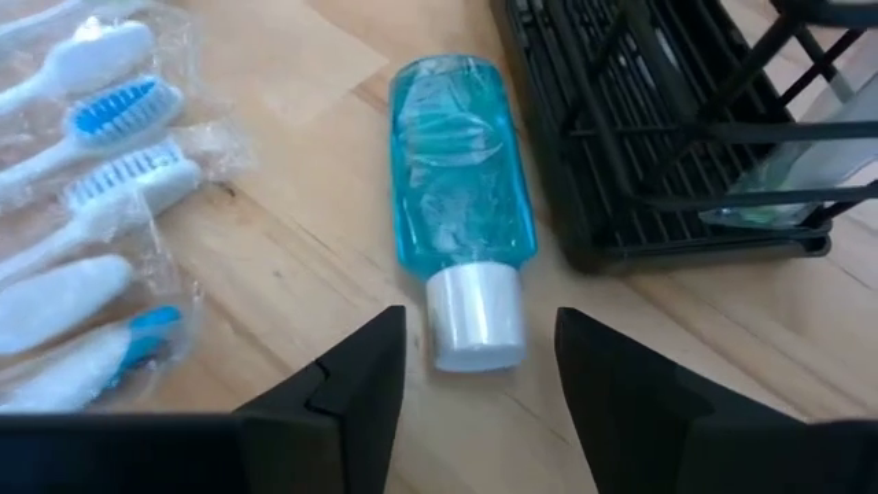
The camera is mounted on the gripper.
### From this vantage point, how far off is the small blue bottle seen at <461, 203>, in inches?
The small blue bottle seen at <461, 203> lies at roughly 4.5 inches from the camera.

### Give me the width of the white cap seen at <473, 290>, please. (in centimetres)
The white cap seen at <473, 290> has a width of 2.1 centimetres.

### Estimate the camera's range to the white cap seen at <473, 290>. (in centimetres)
In camera coordinates, the white cap seen at <473, 290> has a depth of 10.1 centimetres.

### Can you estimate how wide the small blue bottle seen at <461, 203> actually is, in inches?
From the image, the width of the small blue bottle seen at <461, 203> is estimated at 1.4 inches.

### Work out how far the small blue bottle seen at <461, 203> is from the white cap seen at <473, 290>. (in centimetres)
The 3D distance between the small blue bottle seen at <461, 203> and the white cap seen at <473, 290> comes to 2.5 centimetres.

